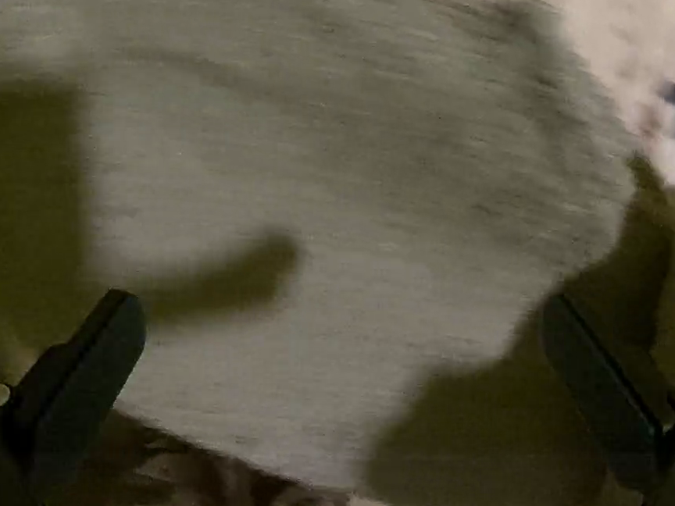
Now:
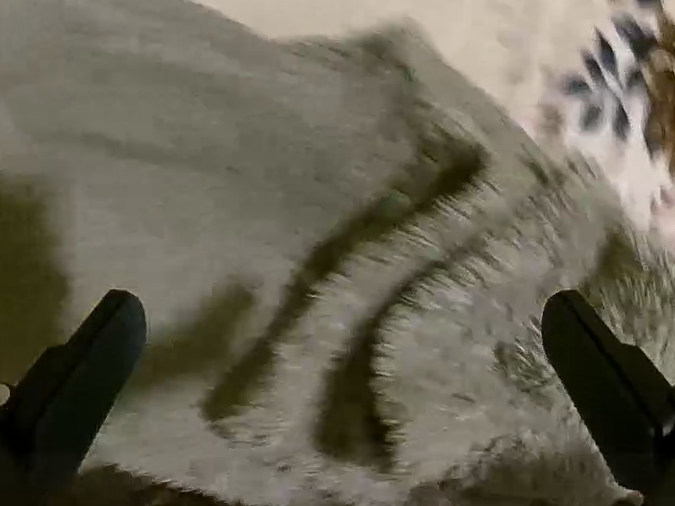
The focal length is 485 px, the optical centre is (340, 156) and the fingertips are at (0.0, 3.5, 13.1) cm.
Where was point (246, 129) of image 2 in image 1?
[355, 75]
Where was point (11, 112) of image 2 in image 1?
[86, 16]
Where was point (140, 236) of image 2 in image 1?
[207, 172]
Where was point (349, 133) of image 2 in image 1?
[468, 97]
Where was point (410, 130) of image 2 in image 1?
[527, 106]
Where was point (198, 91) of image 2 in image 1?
[309, 26]
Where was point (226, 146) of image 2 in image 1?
[328, 89]
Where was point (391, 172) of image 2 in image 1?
[501, 146]
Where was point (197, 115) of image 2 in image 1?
[302, 51]
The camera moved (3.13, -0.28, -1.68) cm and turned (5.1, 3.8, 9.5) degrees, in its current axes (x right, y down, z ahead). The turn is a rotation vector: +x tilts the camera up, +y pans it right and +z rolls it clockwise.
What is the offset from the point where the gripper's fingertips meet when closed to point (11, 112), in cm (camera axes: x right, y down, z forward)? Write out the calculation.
In image 1: (86, 16)
Lens distortion: too large to triangulate
Depth by eye ≈ 17.7 cm
Right of the camera ≈ -14.5 cm
Down from the camera ≈ -1.9 cm
Offset = (right, down, depth) − fingertips = (-14.5, -1.9, 17.7) − (0.0, 3.5, 13.1) = (-14.5, -5.4, 4.6) cm
Would the fingertips close on that exact spot? no
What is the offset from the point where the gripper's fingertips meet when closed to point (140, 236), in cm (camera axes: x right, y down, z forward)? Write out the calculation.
In image 1: (207, 172)
Lens distortion: too large to triangulate
Depth by eye ≈ 19.2 cm
Right of the camera ≈ -8.5 cm
Down from the camera ≈ 3.5 cm
Offset = (right, down, depth) − fingertips = (-8.5, 3.5, 19.2) − (0.0, 3.5, 13.1) = (-8.5, 0.0, 6.1) cm
Would the fingertips close on that exact spot? no
